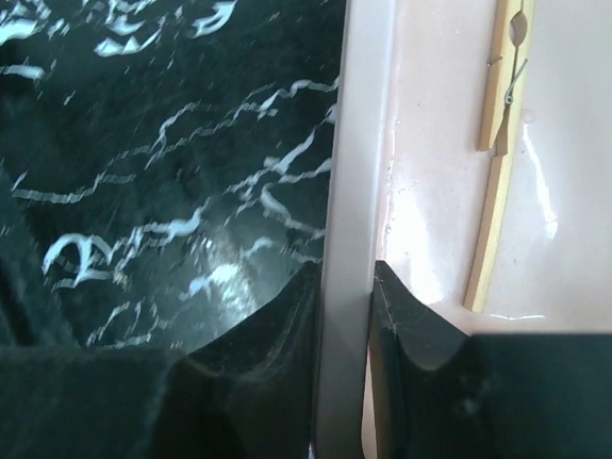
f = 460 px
The wooden stick at (499,140) is on the left or the right of the end effector?
Answer: Right.
Question for the scene: gripper goes 20 cm ahead in its facing direction — is the wooden stick at (499,140) still beyond it? Return a boolean.
Answer: False
